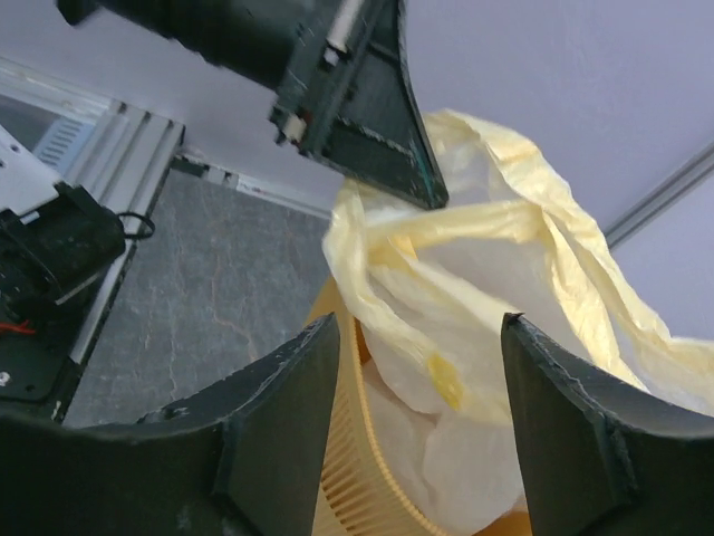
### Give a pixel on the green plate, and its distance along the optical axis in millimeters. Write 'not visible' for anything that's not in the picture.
not visible

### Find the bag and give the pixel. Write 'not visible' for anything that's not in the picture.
(479, 290)

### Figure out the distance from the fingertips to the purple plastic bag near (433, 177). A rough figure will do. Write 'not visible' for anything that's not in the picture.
not visible

